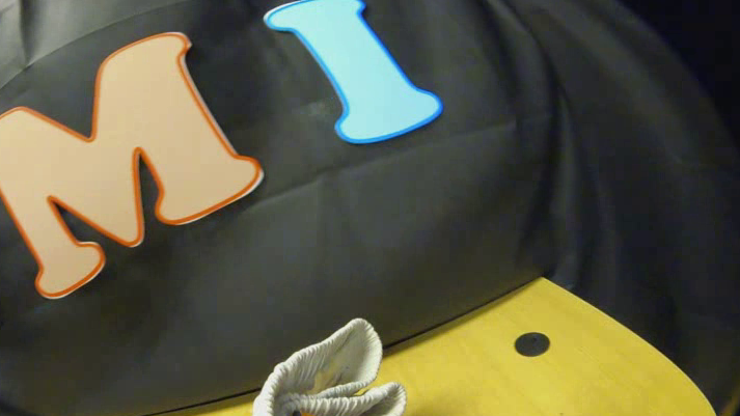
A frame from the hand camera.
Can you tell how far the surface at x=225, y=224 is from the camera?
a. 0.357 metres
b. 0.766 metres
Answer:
a. 0.357 metres
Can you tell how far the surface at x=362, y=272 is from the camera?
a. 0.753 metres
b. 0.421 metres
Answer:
b. 0.421 metres
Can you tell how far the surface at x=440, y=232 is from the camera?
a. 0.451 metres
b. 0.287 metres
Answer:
a. 0.451 metres
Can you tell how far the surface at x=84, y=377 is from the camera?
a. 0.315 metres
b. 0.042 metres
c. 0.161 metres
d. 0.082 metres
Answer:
a. 0.315 metres
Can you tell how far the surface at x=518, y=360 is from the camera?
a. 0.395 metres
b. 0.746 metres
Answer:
a. 0.395 metres
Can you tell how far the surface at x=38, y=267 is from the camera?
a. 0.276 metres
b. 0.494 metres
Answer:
a. 0.276 metres
